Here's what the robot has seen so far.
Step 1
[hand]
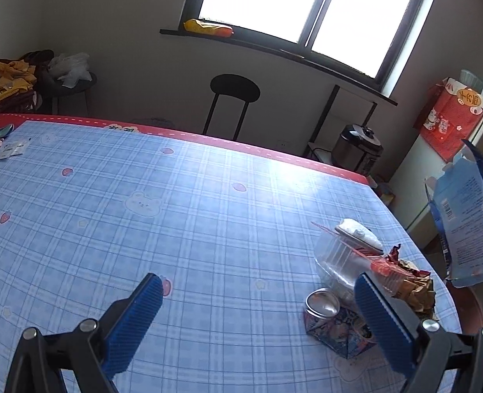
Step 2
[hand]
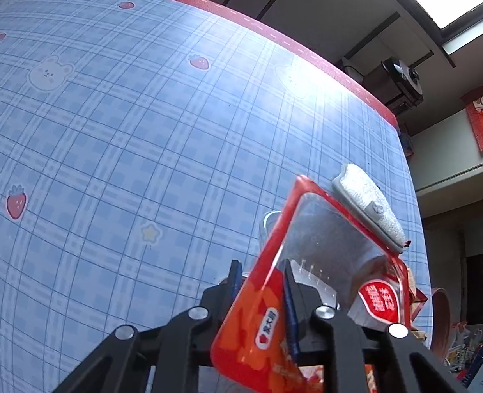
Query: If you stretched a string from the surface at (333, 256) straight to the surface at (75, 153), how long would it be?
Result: 232 millimetres
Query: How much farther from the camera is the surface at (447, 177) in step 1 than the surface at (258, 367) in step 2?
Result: 164 millimetres
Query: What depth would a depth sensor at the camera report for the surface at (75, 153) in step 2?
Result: 178 millimetres
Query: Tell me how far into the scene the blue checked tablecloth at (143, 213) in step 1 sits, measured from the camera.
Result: 367 millimetres
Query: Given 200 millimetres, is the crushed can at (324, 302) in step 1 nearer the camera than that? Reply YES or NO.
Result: NO
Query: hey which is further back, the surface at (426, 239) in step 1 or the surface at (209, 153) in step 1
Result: the surface at (426, 239) in step 1
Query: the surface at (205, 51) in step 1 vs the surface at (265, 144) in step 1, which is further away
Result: the surface at (265, 144) in step 1
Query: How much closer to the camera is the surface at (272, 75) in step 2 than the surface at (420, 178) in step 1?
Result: 1091 millimetres
